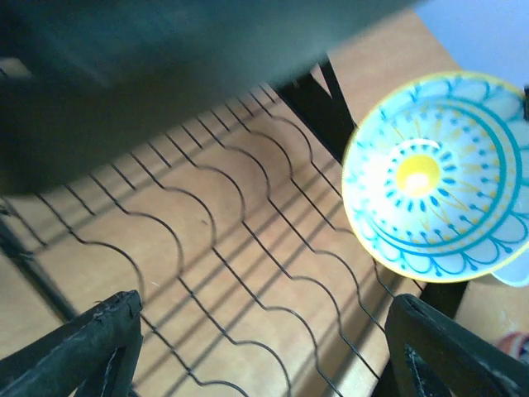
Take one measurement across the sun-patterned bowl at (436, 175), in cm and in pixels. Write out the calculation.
Physical size ≈ 12.1 cm
Edge pixels: (435, 74), (435, 281)
Apparent size = 281 - 74 = 207 px
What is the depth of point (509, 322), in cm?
39.6
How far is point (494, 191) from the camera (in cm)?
20.5
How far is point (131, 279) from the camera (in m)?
0.247
